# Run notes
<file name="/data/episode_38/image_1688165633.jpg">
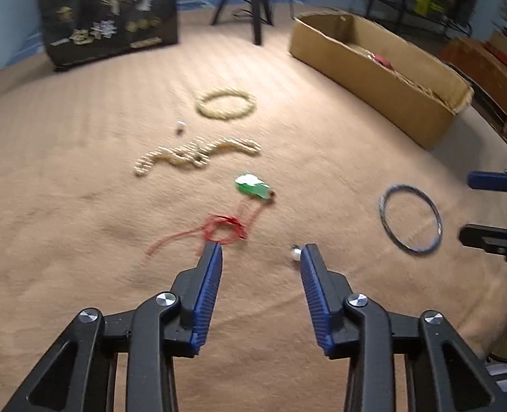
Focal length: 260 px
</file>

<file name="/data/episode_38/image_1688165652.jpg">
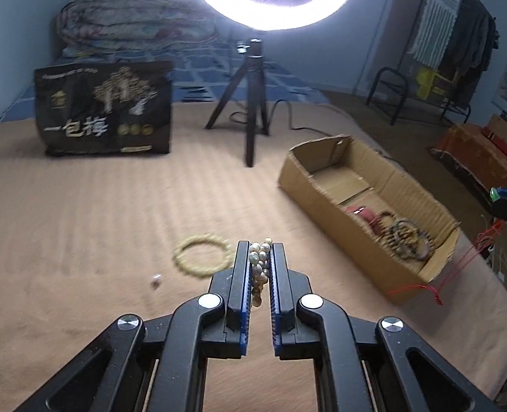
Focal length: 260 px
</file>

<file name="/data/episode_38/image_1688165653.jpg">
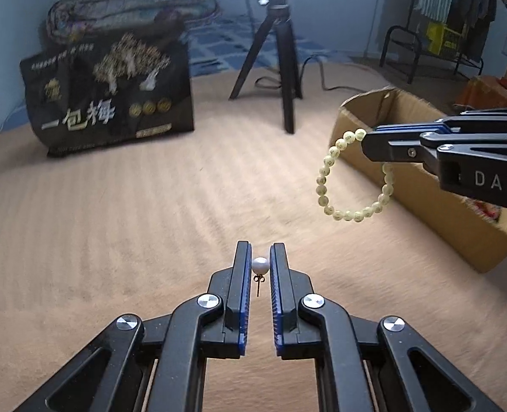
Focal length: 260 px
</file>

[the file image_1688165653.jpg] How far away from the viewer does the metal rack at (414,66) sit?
around 134.7cm
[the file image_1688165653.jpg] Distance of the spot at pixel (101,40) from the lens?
around 22.1cm
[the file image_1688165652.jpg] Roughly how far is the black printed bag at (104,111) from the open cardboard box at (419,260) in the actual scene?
around 51.6cm
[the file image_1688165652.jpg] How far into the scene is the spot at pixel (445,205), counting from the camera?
around 107.5cm
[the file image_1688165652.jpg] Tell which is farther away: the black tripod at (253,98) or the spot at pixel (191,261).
the black tripod at (253,98)
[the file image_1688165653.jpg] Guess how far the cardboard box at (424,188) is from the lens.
around 21.8cm
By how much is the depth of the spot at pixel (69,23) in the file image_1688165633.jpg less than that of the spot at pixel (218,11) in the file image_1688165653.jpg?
59.2cm
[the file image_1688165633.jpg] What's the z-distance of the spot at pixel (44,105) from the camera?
around 25.1cm
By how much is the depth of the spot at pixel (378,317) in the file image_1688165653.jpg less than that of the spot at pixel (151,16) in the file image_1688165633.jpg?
12.2cm
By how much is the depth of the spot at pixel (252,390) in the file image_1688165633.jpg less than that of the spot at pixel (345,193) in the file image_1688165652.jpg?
27.0cm
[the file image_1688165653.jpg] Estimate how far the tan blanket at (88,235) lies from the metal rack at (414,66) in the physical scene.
around 194.5cm
